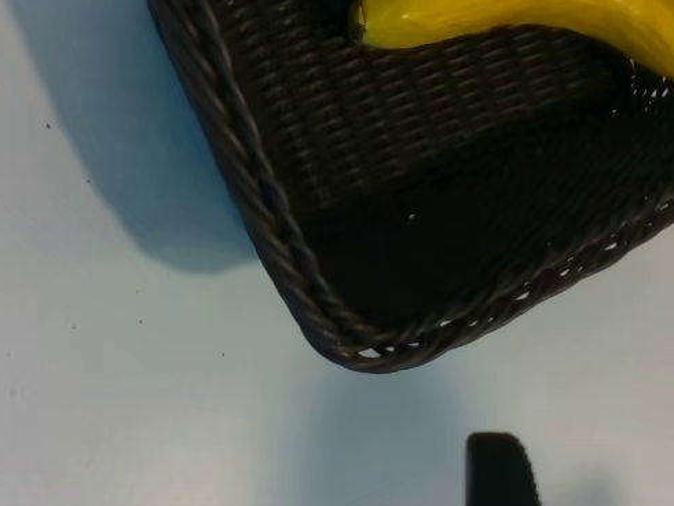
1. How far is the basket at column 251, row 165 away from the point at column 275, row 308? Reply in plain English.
~8.1 cm
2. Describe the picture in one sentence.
A dark woven basket with a shiny yellow, banana-like object in it sits on a white surface, with a dark gripper tip at the bottom edge.
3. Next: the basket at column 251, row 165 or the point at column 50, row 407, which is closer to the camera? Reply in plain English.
Should be the basket at column 251, row 165.
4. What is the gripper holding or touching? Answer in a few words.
Nothing that can be seen
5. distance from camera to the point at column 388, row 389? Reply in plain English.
The point at column 388, row 389 sits about 26.8 cm away.
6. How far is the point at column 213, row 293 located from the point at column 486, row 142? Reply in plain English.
It comes to 11.3 cm.
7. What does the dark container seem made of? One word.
Wicker
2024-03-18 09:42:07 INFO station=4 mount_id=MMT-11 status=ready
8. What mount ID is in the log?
The mount ID in the log is MMT-11.
